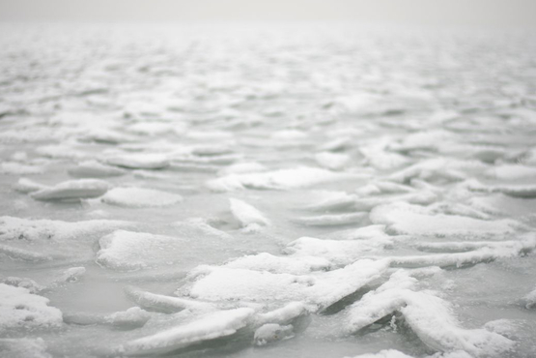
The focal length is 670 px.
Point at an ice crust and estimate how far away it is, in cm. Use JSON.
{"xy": [140, 197], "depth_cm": 361.0}
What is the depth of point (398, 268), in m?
2.79
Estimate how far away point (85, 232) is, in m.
3.10
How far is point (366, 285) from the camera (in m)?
2.62
